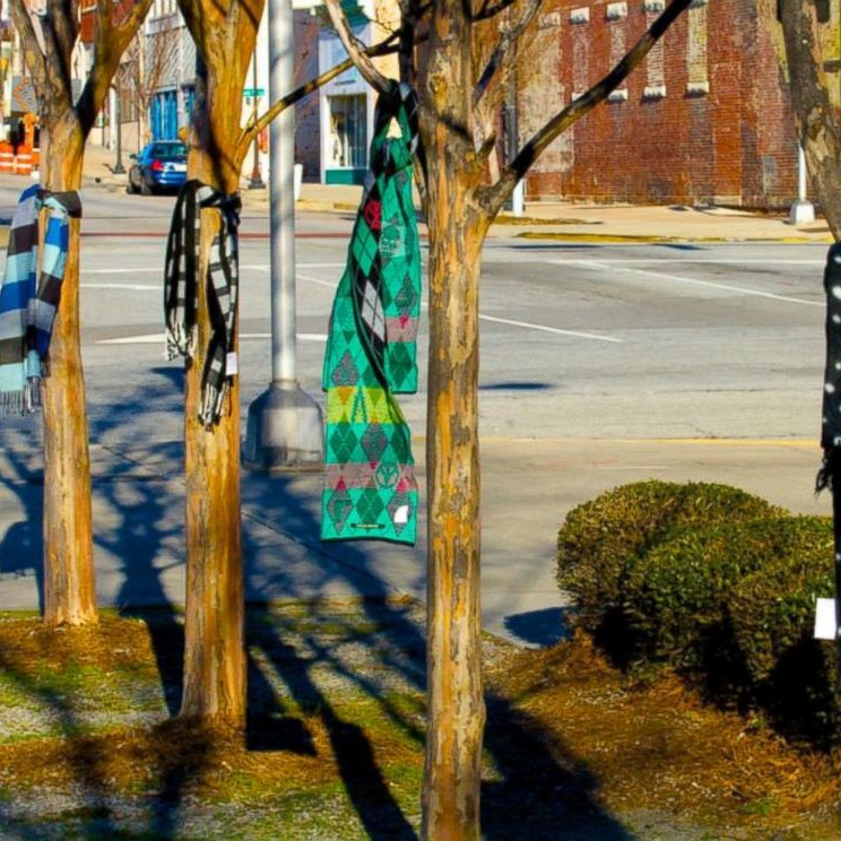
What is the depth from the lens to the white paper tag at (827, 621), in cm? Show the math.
Edges: (828, 597), (825, 640)
Actual size across the view ≈ 9.0 cm
Size in pixels = √((828 − 825)² + (640 − 597)²) = 43 px
Focal length ≈ 3040 px
Distance = focal length × actual size / size in pixels = 3040 × 9.0 / 43 = 636.3 cm
